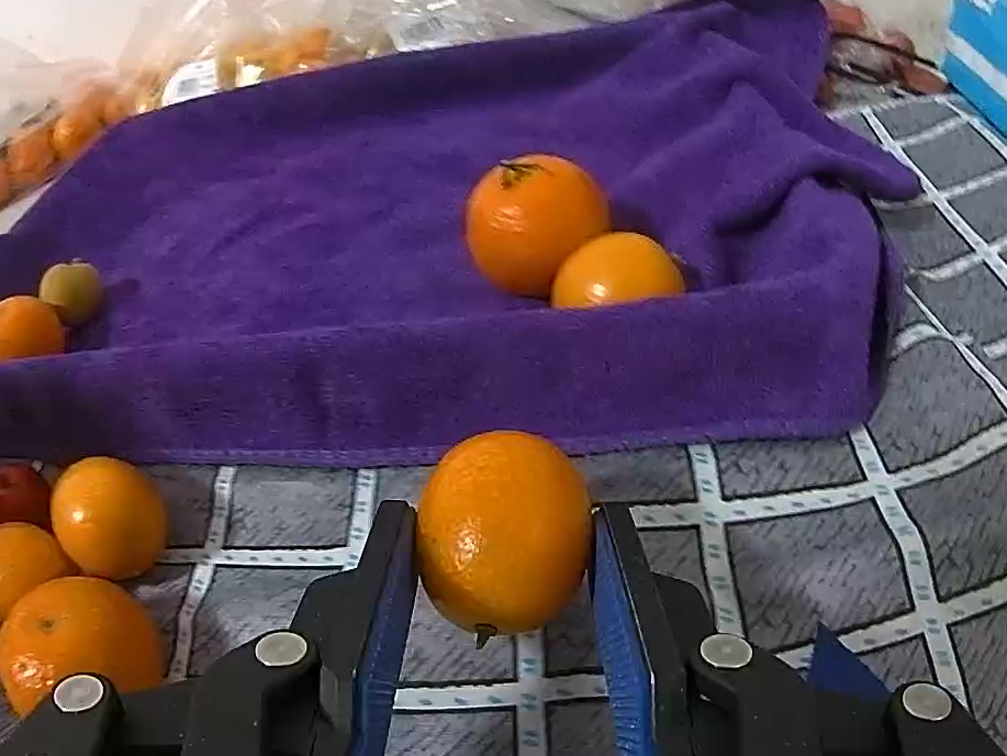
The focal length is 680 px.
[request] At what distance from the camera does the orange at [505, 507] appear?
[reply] 4.2 inches
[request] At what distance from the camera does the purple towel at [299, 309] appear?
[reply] 8.7 inches
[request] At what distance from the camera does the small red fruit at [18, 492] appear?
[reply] 6.4 inches
